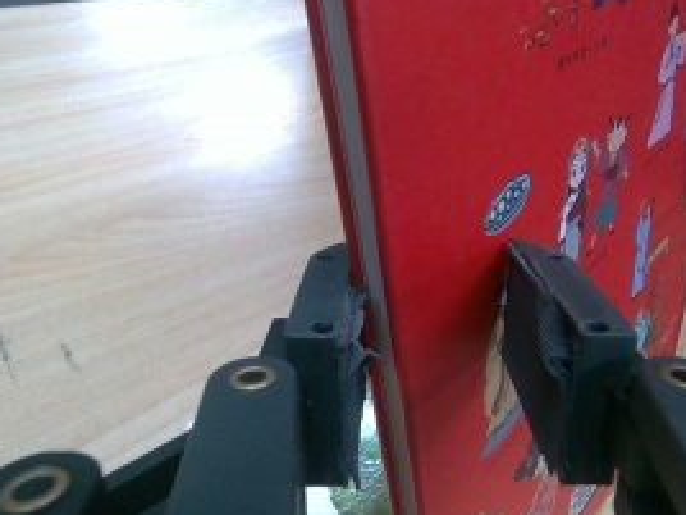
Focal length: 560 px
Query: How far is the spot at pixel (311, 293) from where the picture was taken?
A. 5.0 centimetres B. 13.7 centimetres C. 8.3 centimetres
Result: C
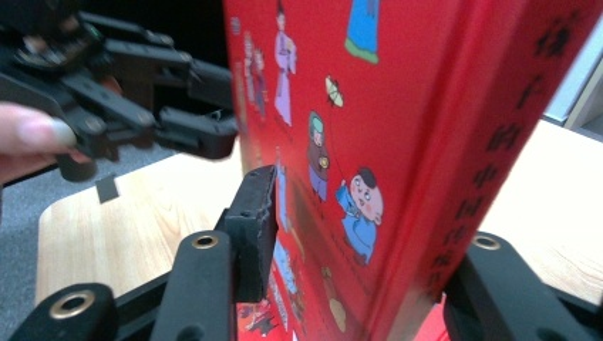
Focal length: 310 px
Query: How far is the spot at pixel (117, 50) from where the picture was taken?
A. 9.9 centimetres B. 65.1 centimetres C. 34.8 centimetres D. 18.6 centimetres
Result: D
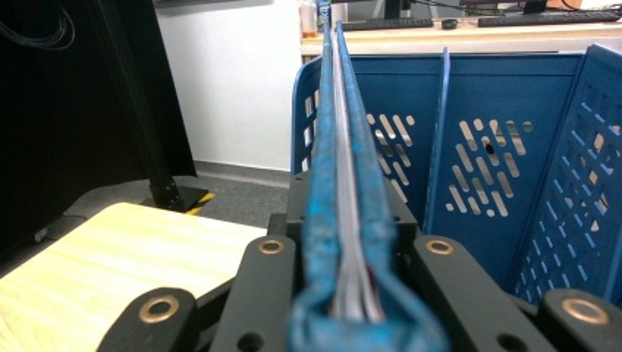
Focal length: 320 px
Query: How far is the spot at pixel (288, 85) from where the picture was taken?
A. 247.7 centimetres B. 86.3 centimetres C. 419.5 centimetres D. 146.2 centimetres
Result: D
